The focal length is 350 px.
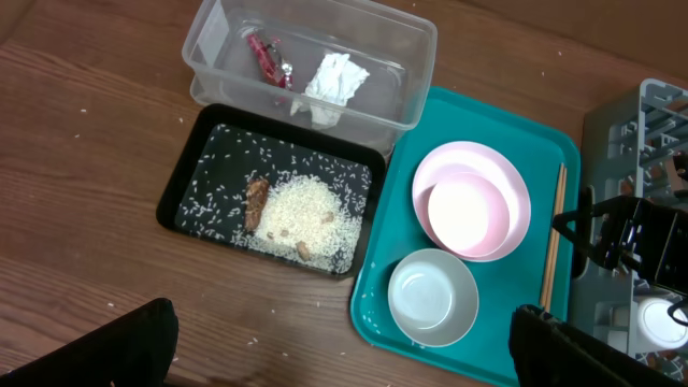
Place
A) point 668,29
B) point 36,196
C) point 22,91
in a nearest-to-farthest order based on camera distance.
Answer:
1. point 36,196
2. point 22,91
3. point 668,29

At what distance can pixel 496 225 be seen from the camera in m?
0.529

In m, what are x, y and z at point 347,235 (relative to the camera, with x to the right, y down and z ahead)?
(0.003, 0.058, 0.492)

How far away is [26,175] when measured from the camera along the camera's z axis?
455 mm

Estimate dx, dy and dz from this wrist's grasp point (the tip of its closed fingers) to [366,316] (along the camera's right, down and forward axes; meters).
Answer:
(0.028, 0.130, 0.373)

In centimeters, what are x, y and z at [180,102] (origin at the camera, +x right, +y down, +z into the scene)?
(-24.6, -13.7, 51.6)

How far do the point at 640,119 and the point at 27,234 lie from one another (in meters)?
0.854

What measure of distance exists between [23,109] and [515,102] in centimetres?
76.0

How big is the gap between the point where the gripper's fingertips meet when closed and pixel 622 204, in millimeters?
331

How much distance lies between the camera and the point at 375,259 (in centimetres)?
49.3

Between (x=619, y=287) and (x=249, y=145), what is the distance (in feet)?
1.744

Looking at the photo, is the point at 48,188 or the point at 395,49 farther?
the point at 395,49

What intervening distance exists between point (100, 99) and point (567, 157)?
2.418ft

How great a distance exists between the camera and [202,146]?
0.498 m

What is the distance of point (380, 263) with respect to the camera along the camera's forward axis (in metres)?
0.491

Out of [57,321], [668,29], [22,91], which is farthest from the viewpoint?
[668,29]

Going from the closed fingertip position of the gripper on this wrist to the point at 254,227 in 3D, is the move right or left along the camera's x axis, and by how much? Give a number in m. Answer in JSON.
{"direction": "left", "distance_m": 0.121}

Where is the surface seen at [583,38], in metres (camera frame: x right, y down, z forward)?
(0.456, -0.300, 0.662)

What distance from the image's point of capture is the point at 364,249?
469 mm

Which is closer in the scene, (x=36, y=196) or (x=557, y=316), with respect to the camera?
(x=36, y=196)

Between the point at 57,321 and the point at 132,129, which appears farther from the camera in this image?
the point at 132,129

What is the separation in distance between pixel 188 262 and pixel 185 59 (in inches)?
10.08

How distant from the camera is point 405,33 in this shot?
521mm

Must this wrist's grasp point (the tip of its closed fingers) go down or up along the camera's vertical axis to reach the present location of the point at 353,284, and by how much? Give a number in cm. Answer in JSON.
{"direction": "down", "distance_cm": 8.9}

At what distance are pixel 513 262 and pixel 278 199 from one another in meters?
0.359

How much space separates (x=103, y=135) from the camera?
0.485 metres

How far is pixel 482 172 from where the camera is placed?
0.552 m
